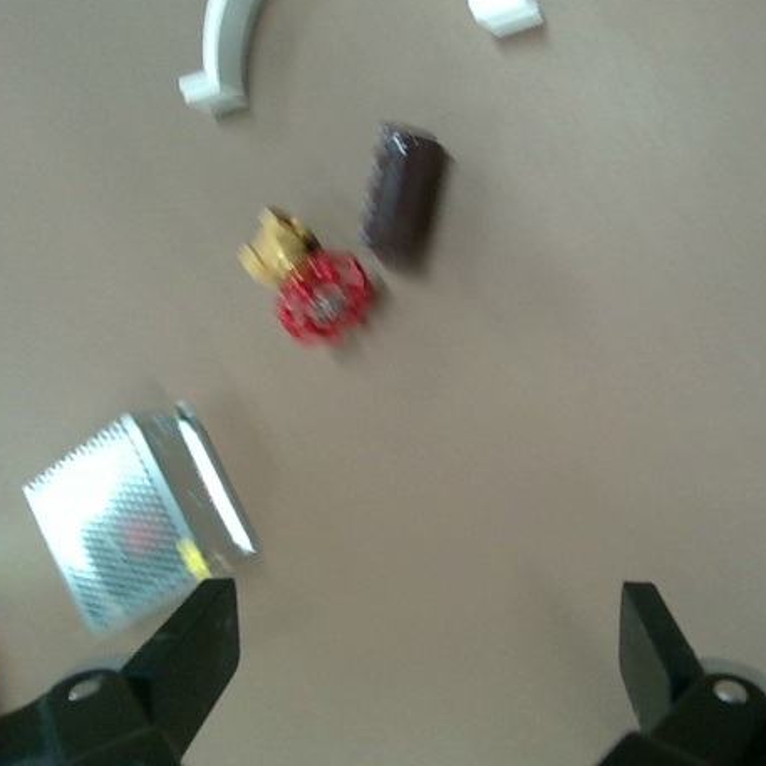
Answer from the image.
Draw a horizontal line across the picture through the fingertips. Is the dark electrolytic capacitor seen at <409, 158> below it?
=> no
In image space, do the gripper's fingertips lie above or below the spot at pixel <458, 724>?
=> above
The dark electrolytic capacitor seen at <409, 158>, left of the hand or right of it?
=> left
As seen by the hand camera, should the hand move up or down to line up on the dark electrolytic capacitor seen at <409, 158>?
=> up
